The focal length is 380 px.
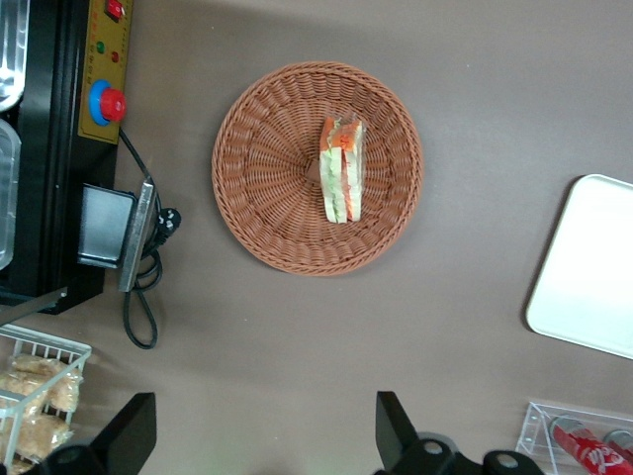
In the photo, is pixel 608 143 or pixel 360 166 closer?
pixel 360 166

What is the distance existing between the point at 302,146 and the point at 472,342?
0.414m

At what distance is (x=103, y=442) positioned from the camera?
0.350 ft

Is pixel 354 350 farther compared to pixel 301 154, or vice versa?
pixel 354 350

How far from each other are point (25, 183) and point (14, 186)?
0.014 metres

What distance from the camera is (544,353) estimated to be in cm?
62.8

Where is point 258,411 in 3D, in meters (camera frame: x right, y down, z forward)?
(-0.100, 0.278, 0.631)

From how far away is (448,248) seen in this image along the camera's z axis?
1.981ft

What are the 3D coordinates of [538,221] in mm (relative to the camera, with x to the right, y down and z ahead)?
(345, -34, 601)

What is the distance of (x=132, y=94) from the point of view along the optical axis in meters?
0.563

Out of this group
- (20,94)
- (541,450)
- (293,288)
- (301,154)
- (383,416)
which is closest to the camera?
(383,416)

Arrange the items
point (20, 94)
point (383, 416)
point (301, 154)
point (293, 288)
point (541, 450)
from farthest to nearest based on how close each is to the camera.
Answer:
point (541, 450) > point (293, 288) > point (301, 154) > point (20, 94) > point (383, 416)

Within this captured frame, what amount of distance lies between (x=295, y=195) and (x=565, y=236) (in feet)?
1.409

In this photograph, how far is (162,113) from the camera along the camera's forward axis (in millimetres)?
568

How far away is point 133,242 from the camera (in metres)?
0.512

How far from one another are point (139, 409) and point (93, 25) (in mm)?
496

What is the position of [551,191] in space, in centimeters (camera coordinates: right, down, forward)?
(36.3, -8.0, 59.5)

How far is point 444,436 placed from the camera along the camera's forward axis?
0.642 metres

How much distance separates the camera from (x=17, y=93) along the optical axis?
42.7cm

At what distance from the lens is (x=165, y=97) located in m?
0.565

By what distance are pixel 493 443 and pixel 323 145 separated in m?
0.570

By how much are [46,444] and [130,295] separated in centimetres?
25.2

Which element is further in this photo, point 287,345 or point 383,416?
point 287,345
